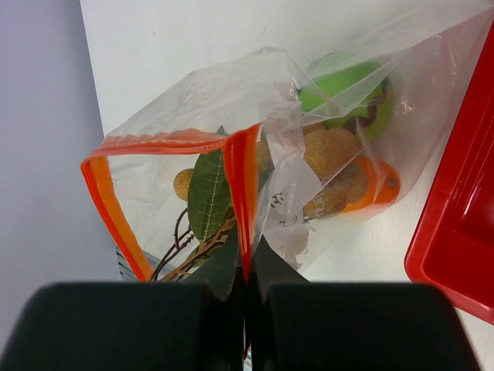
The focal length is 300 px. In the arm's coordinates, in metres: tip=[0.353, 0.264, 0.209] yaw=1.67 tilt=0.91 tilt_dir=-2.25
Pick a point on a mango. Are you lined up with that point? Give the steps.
Mango: pixel (379, 185)
Spot straight below the gripper: (371, 173)
Gap right in the image ≈ 0.007 m
Gap up in the image ≈ -0.010 m
Image right, in the arm's axes = (cos(yaw), sin(yaw)) = (cos(1.67), sin(1.67)) = (-0.099, 0.995)
Image up, in the arm's axes = (-sin(yaw), cos(yaw)) = (-0.995, -0.099)
Move = gap right * image right + gap up * image up = 0.007 * (-0.099, 0.995) + (-0.010) * (-0.995, -0.099) = (0.009, 0.008) m
New position = tip + move = (0.353, 0.264) + (0.009, 0.008) = (0.362, 0.272) m
Distance to move = sqrt(0.009^2 + 0.008^2) = 0.012 m
Lined up (within 0.02 m)? 0.012 < 0.02, so yes
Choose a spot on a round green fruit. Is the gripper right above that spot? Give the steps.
Round green fruit: pixel (343, 88)
Spot straight below the gripper: (371, 173)
Gap right in the image ≈ -0.036 m
Gap up in the image ≈ 0.072 m
Image right, in the arm's axes = (cos(yaw), sin(yaw)) = (cos(1.67), sin(1.67)) = (-0.099, 0.995)
Image up, in the arm's axes = (-sin(yaw), cos(yaw)) = (-0.995, -0.099)
Move = gap right * image right + gap up * image up = -0.036 * (-0.099, 0.995) + 0.072 * (-0.995, -0.099) = (-0.068, -0.043) m
New position = tip + move = (0.353, 0.264) + (-0.068, -0.043) = (0.285, 0.221) m
Distance to move = sqrt((-0.068)^2 + (-0.043)^2) = 0.080 m
Lined up (within 0.02 m)? 0.080 >= 0.02, so no
